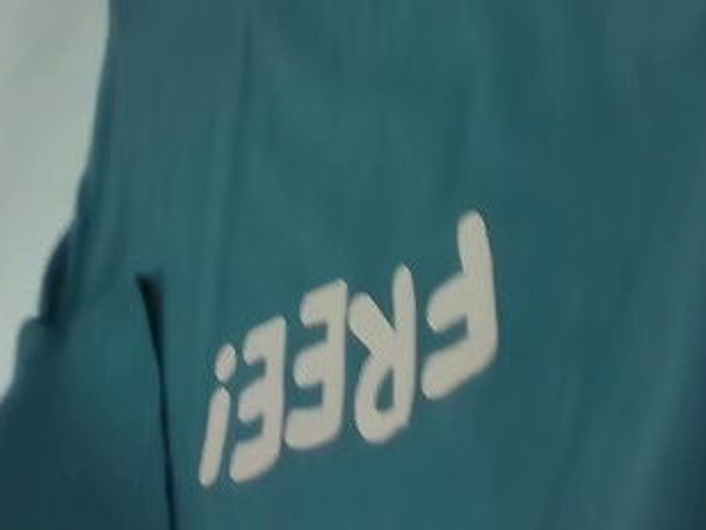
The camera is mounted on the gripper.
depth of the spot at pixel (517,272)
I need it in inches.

14.7

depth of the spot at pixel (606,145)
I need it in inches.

14.0

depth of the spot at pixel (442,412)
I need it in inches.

15.3

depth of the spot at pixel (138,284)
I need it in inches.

24.4

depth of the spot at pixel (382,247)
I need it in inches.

17.3

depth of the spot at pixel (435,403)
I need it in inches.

15.4

